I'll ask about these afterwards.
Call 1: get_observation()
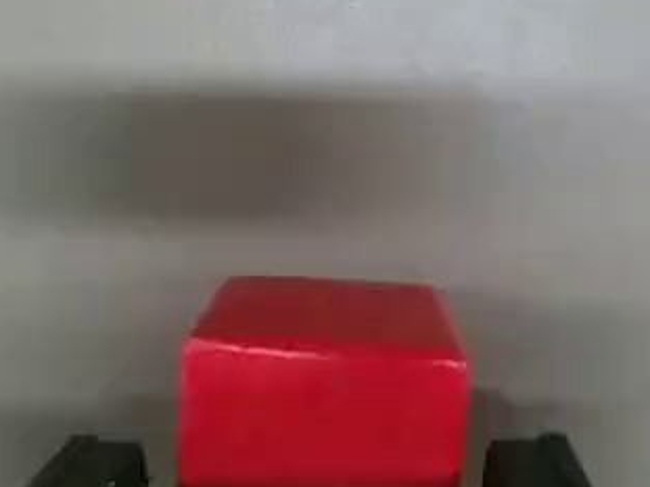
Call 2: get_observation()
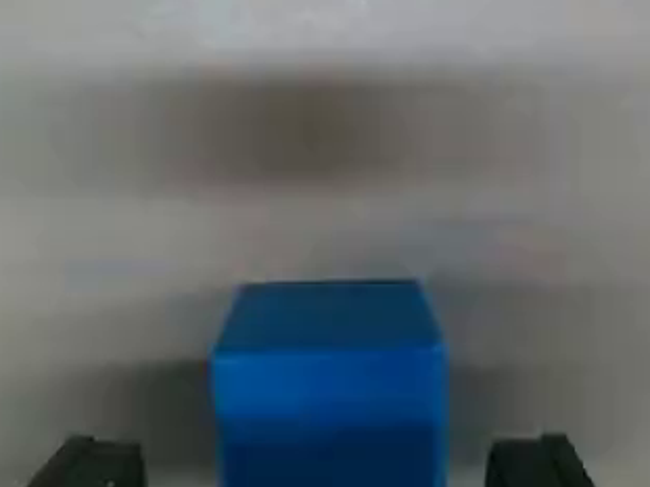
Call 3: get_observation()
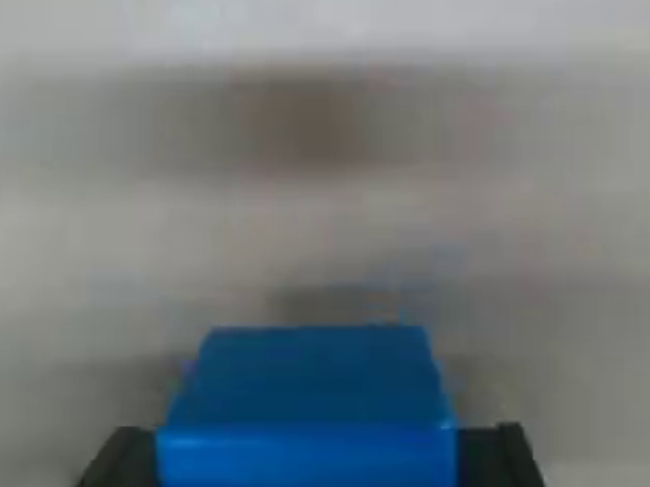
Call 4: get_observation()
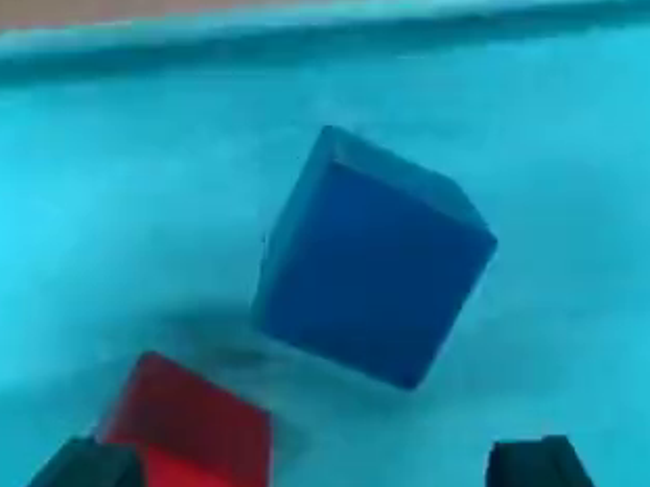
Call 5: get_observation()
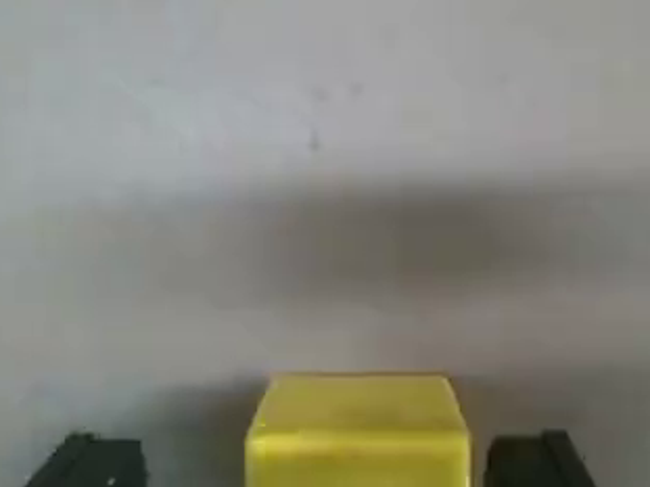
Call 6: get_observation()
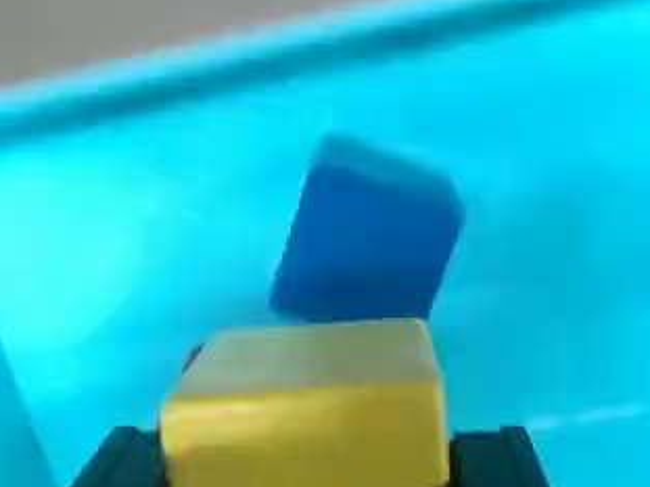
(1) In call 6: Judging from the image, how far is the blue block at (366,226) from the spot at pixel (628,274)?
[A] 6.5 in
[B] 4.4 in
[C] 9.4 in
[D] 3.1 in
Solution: [B]
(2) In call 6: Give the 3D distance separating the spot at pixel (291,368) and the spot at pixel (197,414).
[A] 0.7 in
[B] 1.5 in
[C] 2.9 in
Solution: [A]
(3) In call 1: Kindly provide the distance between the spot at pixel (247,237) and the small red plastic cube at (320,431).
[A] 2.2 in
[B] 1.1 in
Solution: [A]
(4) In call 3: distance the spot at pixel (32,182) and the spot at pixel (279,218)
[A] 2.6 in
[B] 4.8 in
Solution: [A]
